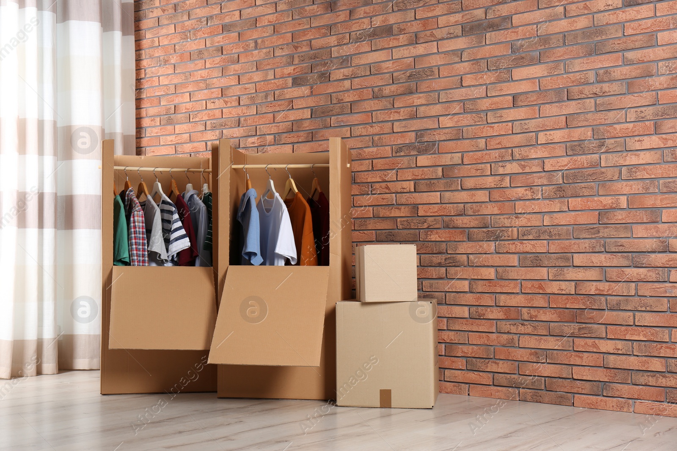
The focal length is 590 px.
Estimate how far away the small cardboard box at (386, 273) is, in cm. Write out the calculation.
Endpoints: (355, 273), (416, 273)
True span: about 29.0 cm
Apparent span = 416 - 355 = 61 px
Distance from the camera = focal length * true span / apparent span = 590 * 29.0 / 61 = 280.5 cm
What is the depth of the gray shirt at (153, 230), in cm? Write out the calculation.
Endpoints: (147, 195), (162, 265)
True span: about 39.3 cm
Apparent span = sqrt((162 - 147)^2 + (265 - 195)^2) = 72 px
Distance from the camera = focal length * true span / apparent span = 590 * 39.3 / 72 = 322.0 cm
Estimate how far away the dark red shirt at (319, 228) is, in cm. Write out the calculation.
Endpoints: (316, 193), (328, 265)
True span: about 39.0 cm
Apparent span = sqrt((328 - 316)^2 + (265 - 193)^2) = 73 px
Distance from the camera = focal length * true span / apparent span = 590 * 39.0 / 73 = 315.2 cm
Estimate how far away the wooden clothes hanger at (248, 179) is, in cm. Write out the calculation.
Endpoints: (246, 164), (249, 189)
True span: about 14.0 cm
Apparent span = sqrt((249 - 246)^2 + (189 - 164)^2) = 25 px
Distance from the camera = focal length * true span / apparent span = 590 * 14.0 / 25 = 330.4 cm
